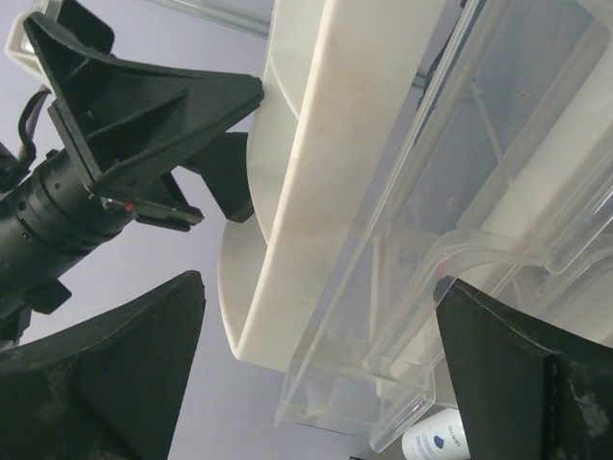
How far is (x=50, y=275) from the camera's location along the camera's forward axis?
266 millimetres

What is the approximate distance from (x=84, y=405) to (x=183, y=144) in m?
0.13

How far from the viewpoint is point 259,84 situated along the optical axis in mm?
191

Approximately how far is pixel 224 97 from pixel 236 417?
63.2 centimetres

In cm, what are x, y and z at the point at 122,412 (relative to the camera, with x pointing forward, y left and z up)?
(9.1, 4.0, -4.0)

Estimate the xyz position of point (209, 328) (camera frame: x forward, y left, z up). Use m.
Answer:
(0.715, 0.166, -0.168)

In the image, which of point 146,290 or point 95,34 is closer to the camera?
point 95,34

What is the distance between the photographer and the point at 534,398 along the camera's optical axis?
0.252ft

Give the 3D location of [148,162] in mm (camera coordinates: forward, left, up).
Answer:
(187, 70, 30)

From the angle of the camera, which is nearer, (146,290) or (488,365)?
(488,365)

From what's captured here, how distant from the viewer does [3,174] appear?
25.7cm

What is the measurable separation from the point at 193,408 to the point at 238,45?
2.177 ft

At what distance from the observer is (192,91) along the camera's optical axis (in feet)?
0.64

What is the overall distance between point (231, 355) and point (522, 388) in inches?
26.64

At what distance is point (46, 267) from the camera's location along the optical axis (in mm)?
260

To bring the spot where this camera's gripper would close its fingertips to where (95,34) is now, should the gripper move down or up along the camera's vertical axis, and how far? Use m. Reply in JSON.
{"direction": "up", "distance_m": 0.146}

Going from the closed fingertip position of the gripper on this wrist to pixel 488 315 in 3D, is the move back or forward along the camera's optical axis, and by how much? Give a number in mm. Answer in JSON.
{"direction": "back", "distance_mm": 49}

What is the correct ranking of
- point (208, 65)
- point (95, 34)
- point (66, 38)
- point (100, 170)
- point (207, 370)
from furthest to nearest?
point (208, 65) > point (207, 370) > point (95, 34) > point (66, 38) > point (100, 170)

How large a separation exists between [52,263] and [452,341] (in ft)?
0.79

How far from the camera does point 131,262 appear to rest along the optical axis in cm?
72.3

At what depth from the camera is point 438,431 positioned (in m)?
0.36

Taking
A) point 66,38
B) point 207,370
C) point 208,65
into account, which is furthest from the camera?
point 208,65

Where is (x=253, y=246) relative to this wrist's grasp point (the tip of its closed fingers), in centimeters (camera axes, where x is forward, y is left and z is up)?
(12.5, 3.9, 0.9)

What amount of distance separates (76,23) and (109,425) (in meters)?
0.26

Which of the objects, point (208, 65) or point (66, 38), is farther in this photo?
point (208, 65)

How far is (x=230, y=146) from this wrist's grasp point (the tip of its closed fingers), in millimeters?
168

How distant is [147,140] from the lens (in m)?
0.20
